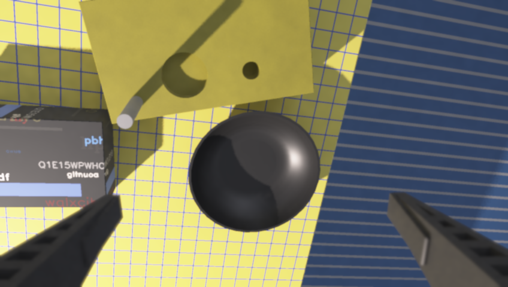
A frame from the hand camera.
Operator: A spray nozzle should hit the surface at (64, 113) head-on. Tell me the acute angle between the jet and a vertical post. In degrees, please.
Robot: 90
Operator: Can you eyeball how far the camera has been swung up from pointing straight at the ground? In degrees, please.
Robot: 22
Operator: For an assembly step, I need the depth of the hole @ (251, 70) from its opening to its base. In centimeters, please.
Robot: 1.8
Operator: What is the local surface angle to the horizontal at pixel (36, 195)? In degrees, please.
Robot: 0
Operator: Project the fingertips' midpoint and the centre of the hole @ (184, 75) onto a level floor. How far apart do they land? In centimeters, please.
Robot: 2.9
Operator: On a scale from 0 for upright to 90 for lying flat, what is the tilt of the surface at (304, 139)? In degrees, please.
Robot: 29
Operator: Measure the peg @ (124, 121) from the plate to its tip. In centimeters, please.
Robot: 6.5
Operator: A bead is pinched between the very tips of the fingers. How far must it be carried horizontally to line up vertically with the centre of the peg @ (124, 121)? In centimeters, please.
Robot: 8.1
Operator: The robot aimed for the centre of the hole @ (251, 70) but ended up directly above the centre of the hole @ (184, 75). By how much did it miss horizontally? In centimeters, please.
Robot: 6.6
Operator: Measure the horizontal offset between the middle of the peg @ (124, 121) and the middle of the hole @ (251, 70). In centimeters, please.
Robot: 11.7
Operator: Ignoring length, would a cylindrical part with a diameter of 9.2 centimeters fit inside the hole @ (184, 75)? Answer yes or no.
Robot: no
